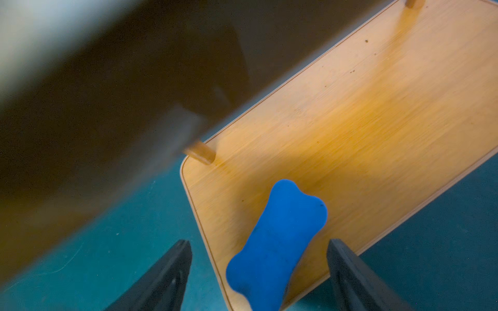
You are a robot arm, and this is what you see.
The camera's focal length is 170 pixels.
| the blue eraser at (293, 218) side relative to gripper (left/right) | Right |
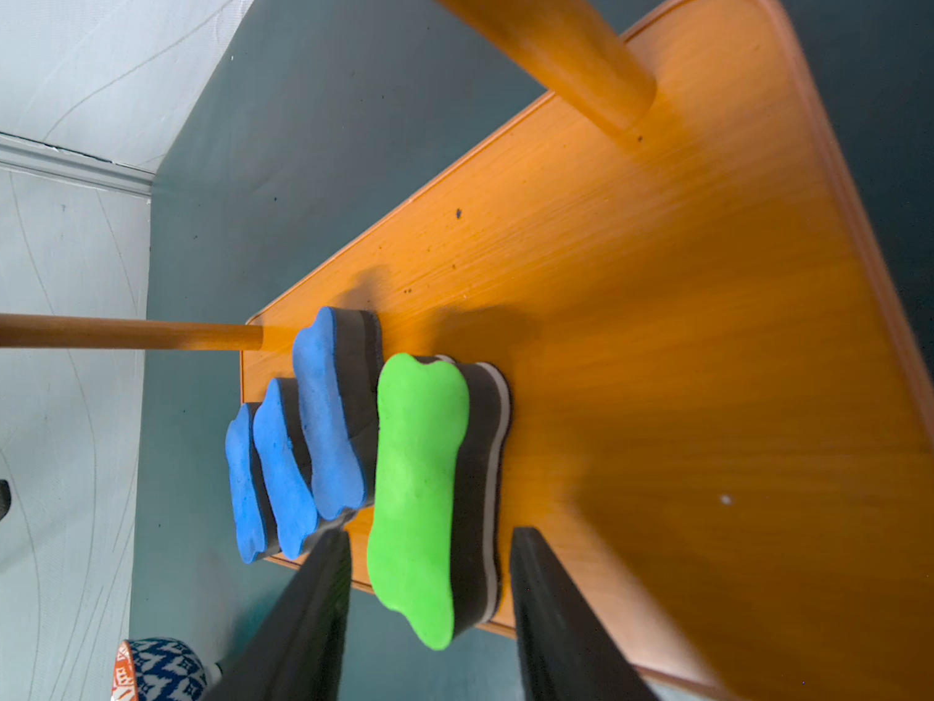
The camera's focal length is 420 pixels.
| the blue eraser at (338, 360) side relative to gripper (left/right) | Left |
